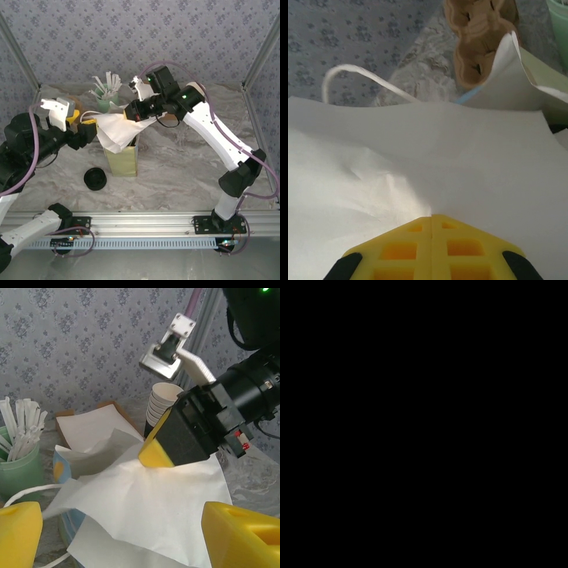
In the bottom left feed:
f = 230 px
how far from the sheet at [162, 503] are the gripper tips right now Answer: 4.9 inches
